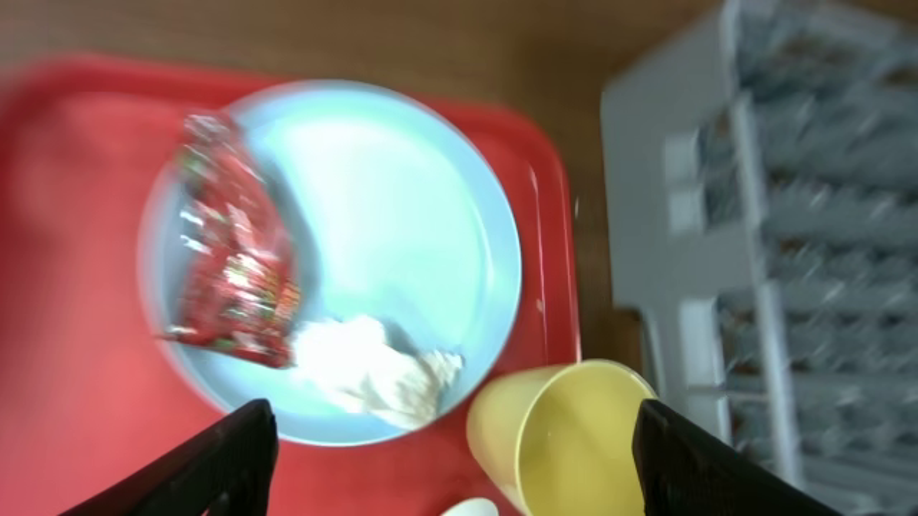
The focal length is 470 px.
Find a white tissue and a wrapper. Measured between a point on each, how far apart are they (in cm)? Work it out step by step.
White tissue: at (380, 381), depth ≈ 21.4 cm
Wrapper: at (240, 291), depth ≈ 22.2 cm
Gap across the image ≈ 8.0 cm
Depth gap = 22.2 - 21.4 = 0.8 cm
Straight-line distance = √(gap across the image² + depth gap²) = √(8.0² + 0.8²) = 8.0 cm
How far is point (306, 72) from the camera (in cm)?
27.1
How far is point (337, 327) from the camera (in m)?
0.22
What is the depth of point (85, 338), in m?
0.21
